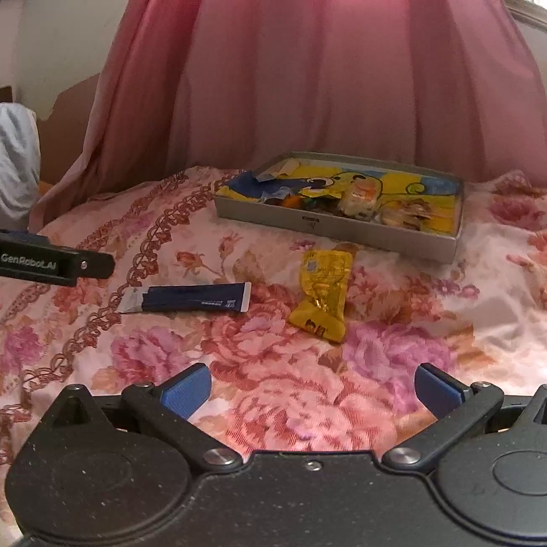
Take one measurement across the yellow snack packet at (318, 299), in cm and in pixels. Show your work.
Actual size ≈ 10.2 cm
Edges: (315, 335), (324, 249)
Apparent size = √((324 - 315)² + (335 - 249)²) = 86 px
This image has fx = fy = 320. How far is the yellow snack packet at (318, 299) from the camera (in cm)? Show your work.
Distance = focal length × actual size / apparent size = 320 × 10.2 / 86 = 38.0 cm
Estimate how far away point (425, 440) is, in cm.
6.2
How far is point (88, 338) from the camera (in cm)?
29.4
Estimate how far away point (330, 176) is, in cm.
56.5
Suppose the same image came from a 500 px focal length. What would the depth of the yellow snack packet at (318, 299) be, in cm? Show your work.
Distance = focal length × actual size / apparent size = 500 × 10.2 / 86 = 59.3 cm
